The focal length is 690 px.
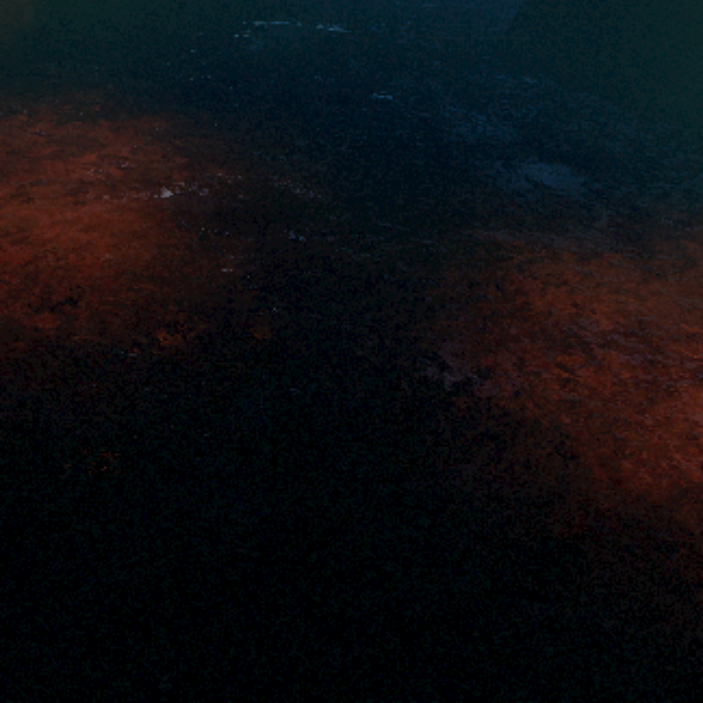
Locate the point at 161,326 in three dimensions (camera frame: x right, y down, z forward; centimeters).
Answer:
(-164, -20, 584)

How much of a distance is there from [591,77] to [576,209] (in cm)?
499

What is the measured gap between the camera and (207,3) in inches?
565

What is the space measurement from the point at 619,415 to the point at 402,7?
13.5 m

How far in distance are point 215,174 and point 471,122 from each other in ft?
15.1

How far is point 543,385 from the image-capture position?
6071 millimetres

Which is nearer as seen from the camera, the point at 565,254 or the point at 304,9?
the point at 565,254

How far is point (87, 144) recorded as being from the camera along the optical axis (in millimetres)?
8438

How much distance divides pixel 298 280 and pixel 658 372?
131 inches

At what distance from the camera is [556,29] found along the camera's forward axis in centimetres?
1344

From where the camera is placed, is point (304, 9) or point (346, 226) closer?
point (346, 226)

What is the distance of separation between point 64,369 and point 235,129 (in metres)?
5.22

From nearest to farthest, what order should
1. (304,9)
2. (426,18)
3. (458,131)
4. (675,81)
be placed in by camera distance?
(458,131), (675,81), (304,9), (426,18)

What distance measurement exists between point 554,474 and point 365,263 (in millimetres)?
2844

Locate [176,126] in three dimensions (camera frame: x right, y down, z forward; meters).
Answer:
(-2.30, -2.83, 9.23)

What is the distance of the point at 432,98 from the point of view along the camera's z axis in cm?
1179

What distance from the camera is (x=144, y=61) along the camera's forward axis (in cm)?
1111

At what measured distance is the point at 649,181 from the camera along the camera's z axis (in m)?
10.5

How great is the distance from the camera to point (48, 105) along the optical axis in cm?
918

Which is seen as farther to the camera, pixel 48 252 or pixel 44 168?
pixel 44 168

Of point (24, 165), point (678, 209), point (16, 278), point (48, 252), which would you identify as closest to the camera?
point (16, 278)

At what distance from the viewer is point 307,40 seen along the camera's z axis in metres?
13.0

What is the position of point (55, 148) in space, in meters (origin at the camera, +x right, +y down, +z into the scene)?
(-3.52, -2.35, 8.22)
